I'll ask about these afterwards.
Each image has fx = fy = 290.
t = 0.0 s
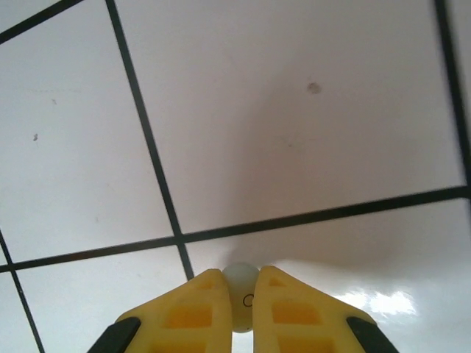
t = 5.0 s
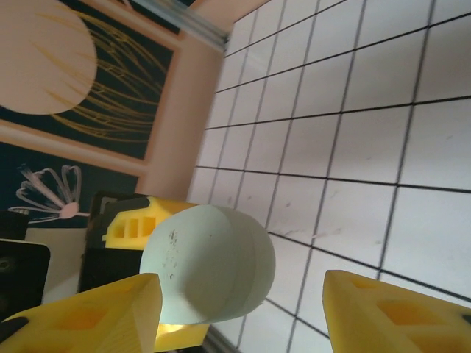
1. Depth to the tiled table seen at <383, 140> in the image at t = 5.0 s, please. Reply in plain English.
About 0.365 meters.
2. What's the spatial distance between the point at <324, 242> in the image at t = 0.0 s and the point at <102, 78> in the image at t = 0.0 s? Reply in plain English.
Roughly 0.103 meters.
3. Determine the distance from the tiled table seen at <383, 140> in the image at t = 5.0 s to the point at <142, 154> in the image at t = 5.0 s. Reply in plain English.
That's roughly 0.575 meters.
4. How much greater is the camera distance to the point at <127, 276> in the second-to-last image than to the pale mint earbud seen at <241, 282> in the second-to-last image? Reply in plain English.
My estimate is 0.039 meters.
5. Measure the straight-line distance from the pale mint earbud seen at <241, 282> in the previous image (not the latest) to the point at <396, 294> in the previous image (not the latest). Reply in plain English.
I'd say 0.053 meters.
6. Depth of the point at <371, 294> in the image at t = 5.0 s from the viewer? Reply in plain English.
Looks like 0.072 meters.
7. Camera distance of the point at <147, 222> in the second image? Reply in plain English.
Depth: 0.148 meters.
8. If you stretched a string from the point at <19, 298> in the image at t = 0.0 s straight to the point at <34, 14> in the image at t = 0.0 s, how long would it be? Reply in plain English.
Roughly 0.137 meters.
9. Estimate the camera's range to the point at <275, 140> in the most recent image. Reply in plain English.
It's about 0.529 meters away.
